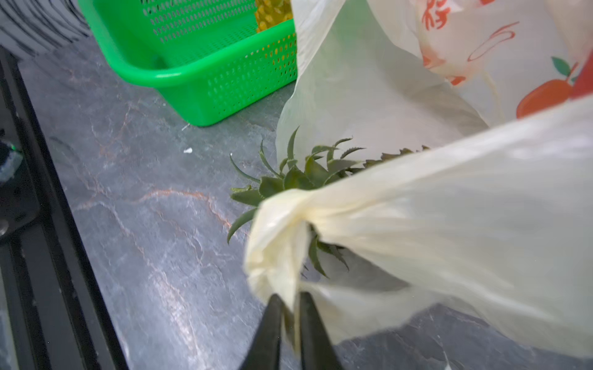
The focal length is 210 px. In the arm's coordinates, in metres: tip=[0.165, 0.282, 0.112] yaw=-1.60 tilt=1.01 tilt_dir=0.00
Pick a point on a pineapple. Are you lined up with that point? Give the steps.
Pineapple: at (270, 16)
Going straight down, the gripper lands at: (291, 302)
Gap right in the image: about -0.030 m
Gap up in the image: about 0.298 m
Image right, in the arm's axes = (cos(yaw), sin(yaw)) = (cos(-1.60), sin(-1.60)) = (-0.029, -1.000)
Image up, in the arm's axes = (-sin(yaw), cos(yaw)) = (1.000, -0.029)
Move = gap right * image right + gap up * image up = -0.030 * (-0.029, -1.000) + 0.298 * (1.000, -0.029) = (0.299, 0.021) m
Goal = tip + move = (0.165, 0.282) + (0.299, 0.021) = (0.464, 0.303) m
Length of the move = sqrt(0.299^2 + 0.021^2) = 0.300 m
Lined up (within 0.02 m)? 0.300 >= 0.02, so no
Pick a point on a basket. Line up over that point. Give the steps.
Basket: at (188, 48)
Going straight down, the gripper lands at: (291, 302)
Gap right in the image: about -0.189 m
Gap up in the image: about 0.375 m
Image right, in the arm's axes = (cos(yaw), sin(yaw)) = (cos(-1.60), sin(-1.60)) = (-0.029, -1.000)
Image up, in the arm's axes = (-sin(yaw), cos(yaw)) = (1.000, -0.029)
Move = gap right * image right + gap up * image up = -0.189 * (-0.029, -1.000) + 0.375 * (1.000, -0.029) = (0.380, 0.178) m
Goal = tip + move = (0.165, 0.282) + (0.380, 0.178) = (0.545, 0.460) m
Length of the move = sqrt(0.380^2 + 0.178^2) = 0.420 m
Lined up to begin with (within 0.02 m)? 0.420 >= 0.02, so no
